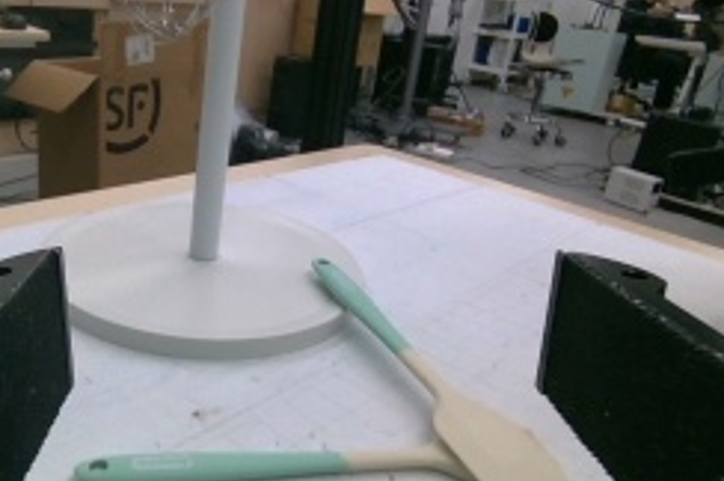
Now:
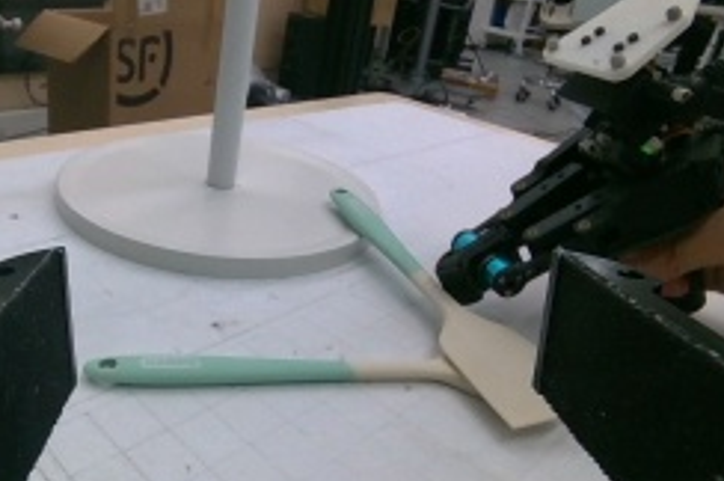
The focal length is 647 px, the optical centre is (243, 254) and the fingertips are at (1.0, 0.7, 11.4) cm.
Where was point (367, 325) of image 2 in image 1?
[351, 408]
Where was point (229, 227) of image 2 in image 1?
[211, 303]
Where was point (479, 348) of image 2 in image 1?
[474, 430]
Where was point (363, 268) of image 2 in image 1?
[346, 344]
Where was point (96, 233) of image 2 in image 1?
[77, 315]
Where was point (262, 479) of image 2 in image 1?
out of view
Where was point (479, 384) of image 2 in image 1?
[477, 470]
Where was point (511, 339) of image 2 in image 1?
[507, 419]
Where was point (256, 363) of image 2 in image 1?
[246, 459]
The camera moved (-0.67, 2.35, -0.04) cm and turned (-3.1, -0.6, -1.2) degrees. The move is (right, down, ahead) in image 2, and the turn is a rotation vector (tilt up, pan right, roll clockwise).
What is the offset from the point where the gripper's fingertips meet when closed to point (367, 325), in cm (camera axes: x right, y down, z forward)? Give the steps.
Match in image 1: (351, 408)
Lens distortion: small
Corrected for the turn = (351, 408) rotated by (3.1, 0.6, 1.2) degrees = (354, 374)
Disparity in y = 374 − 325 = 49 px
Pixels from centre = 374 − 254 = 120 px
Depth = (focal length × move down − pixels from centre × move ahead) ÷ disparity = (647 × 2.35 − 120 × (-0.04)) ÷ 49 = (1520.45 − (-4.8)) ÷ 49 = 1525.25 ÷ 49 = 31.1 cm
Right of the camera = (x − centre x) × depth ÷ focal length = (367 − 243) × 31.1 ÷ 647 = 6.0 cm
Down from the camera = (y − centre y) × depth ÷ focal length = (325 − 254) × 31.1 ÷ 647 = 3.4 cm
Offset = (right, down, depth) − fingertips = (6.0, 3.4, 31.1) − (1.0, 0.7, 11.4) = (5.0, 2.7, 19.7) cm
Between the fingers? no
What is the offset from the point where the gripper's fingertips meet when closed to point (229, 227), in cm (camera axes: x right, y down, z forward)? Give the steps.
Match in image 1: (211, 303)
Lens distortion: small
Corrected for the turn = (211, 303) rotated by (3.1, 0.6, 1.2) degrees = (217, 267)
Disparity in y = 267 − 227 = 40 px
Pixels from centre = 267 − 254 = 13 px
Depth = (focal length × move down − pixels from centre × move ahead) ÷ disparity = (647 × 2.35 − 13 × (-0.04)) ÷ 40 = (1520.45 − (-0.52)) ÷ 40 = 1520.97 ÷ 40 = 38.0 cm
Right of the camera = (x − centre x) × depth ÷ focal length = (229 − 243) × 38.0 ÷ 647 = -0.8 cm
Down from the camera = (y − centre y) × depth ÷ focal length = (227 − 254) × 38.0 ÷ 647 = -1.6 cm
Offset = (right, down, depth) − fingertips = (-0.8, -1.6, 38.0) − (1.0, 0.7, 11.4) = (-1.8, -2.3, 26.6) cm
Between the fingers? no
